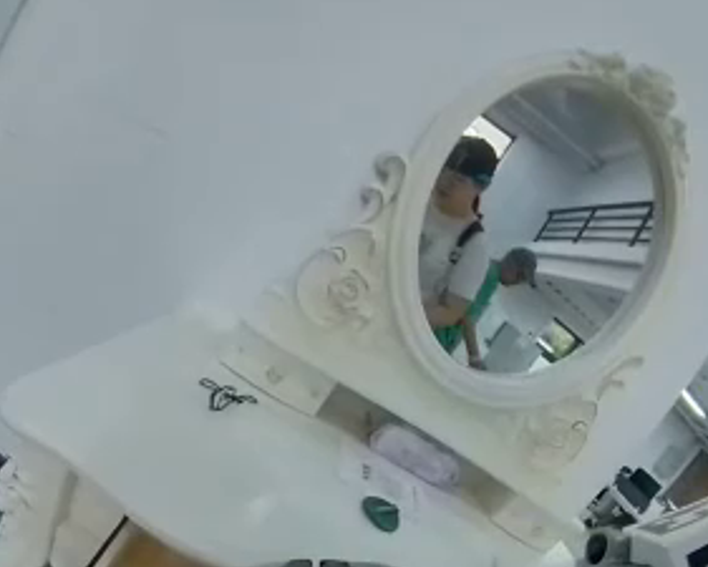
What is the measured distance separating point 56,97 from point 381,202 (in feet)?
2.233

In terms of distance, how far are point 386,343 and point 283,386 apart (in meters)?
0.207

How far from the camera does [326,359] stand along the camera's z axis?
0.576 m

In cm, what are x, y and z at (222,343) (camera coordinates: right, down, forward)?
(-21.2, 9.3, 58.9)

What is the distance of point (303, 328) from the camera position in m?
0.623

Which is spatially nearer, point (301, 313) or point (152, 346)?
point (152, 346)

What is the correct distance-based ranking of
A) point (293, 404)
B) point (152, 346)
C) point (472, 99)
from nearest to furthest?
point (152, 346)
point (293, 404)
point (472, 99)

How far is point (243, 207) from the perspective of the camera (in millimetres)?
659

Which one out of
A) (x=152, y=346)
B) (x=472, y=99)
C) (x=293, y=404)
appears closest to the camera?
(x=152, y=346)

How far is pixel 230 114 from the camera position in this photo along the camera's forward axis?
2.117 feet

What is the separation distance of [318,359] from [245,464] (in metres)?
0.219

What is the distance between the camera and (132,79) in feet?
2.083

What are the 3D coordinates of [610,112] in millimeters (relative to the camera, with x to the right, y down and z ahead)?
(480, -340, 664)

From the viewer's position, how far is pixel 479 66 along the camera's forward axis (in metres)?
0.639

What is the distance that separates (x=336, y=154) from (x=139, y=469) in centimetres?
55.9

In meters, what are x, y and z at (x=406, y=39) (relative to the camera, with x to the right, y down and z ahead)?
(0.096, -0.421, 0.634)

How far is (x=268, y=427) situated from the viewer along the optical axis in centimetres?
45.3

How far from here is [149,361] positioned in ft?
1.416

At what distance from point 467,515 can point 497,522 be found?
83 millimetres

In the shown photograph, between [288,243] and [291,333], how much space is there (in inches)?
6.76

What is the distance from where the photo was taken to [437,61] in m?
0.639

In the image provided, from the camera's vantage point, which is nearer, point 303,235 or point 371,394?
point 371,394

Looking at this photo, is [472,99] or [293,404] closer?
[293,404]
